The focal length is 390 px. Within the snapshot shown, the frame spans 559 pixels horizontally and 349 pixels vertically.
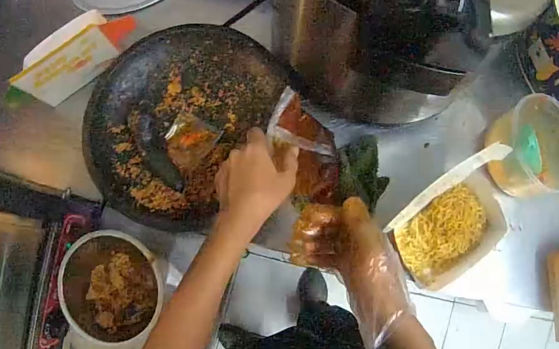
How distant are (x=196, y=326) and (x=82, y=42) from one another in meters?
0.461

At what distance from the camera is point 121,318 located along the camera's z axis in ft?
1.689

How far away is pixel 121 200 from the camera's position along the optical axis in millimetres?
555

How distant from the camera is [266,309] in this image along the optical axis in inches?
50.40

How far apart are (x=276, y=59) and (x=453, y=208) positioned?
0.374 meters

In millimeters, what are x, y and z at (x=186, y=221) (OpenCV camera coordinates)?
(-143, 72, 576)

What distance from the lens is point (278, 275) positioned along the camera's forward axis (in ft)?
4.365

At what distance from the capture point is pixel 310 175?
1.972 ft

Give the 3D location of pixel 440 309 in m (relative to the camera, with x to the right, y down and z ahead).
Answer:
(0.666, 0.525, 1.392)

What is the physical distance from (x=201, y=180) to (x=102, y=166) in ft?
0.531

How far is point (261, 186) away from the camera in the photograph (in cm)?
42.8

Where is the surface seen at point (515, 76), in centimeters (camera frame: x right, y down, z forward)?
(47.6, -20.2, 64.4)

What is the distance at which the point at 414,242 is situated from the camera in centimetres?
59.7

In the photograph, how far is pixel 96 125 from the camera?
22.32 inches

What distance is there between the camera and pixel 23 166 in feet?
2.196
